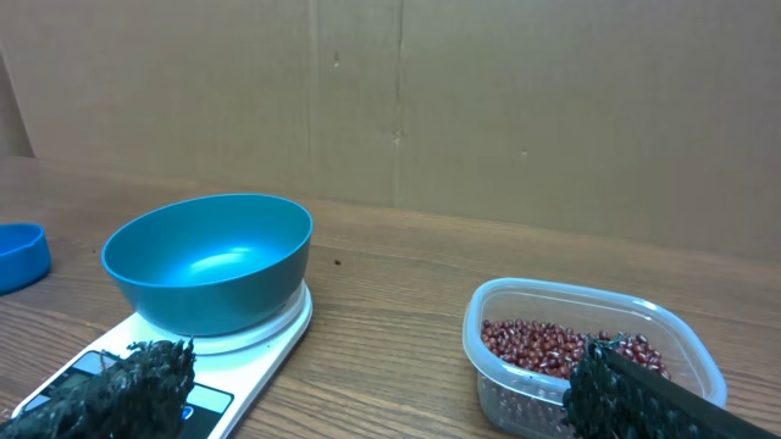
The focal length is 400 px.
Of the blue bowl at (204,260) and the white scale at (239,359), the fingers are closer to the white scale.
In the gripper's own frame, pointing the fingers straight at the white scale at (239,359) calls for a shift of 118 mm left and 160 mm down.
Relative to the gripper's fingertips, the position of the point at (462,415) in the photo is lower.
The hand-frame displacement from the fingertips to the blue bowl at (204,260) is 186 mm left, 133 mm down and 271 mm forward.
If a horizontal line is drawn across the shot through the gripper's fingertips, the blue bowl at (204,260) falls above it.
